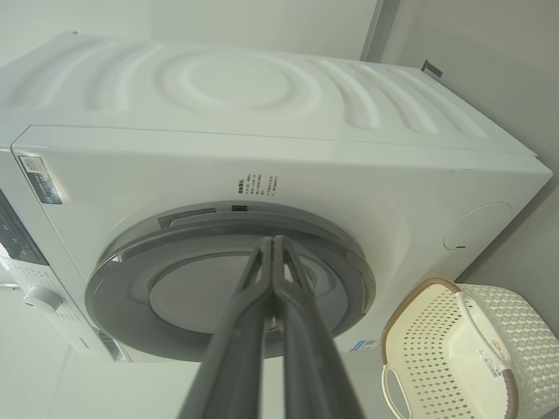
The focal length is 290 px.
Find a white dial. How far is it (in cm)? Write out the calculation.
Location: (43, 299)
Edge pixels: (27, 291), (59, 306)
Span in pixels = sqrt((59 - 27)**2 + (306 - 291)**2) = 35 px
True span ~ 5.2 cm
Distance = focal length * true span / span in pixels = 290 * 5.2 / 35 = 43.1 cm
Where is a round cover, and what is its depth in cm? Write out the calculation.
Location: (477, 226)
Edge pixels: (452, 250), (506, 203)
Span in pixels = sqrt((506 - 452)**2 + (250 - 203)**2) = 72 px
True span ~ 11.0 cm
Distance = focal length * true span / span in pixels = 290 * 11.0 / 72 = 44.3 cm
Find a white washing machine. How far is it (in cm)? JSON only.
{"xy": [254, 98], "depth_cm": 42.9}
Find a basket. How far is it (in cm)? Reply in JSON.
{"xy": [533, 343], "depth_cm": 37.5}
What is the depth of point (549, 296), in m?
0.42
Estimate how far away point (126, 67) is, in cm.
44.2
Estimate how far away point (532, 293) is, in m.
0.44
